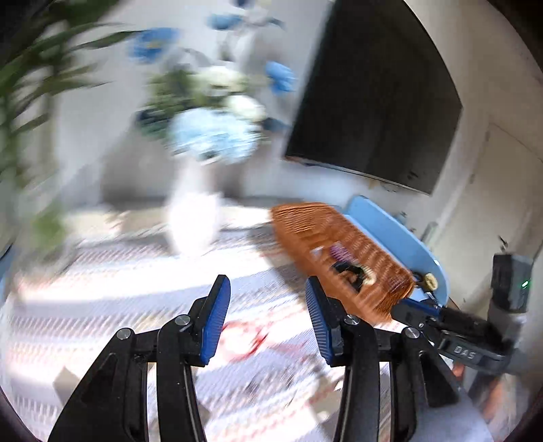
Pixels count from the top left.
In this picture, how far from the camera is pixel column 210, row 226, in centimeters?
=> 29.8 cm
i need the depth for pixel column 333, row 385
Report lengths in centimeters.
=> 20.1 cm
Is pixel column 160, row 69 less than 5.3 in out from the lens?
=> no
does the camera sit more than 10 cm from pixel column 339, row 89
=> yes
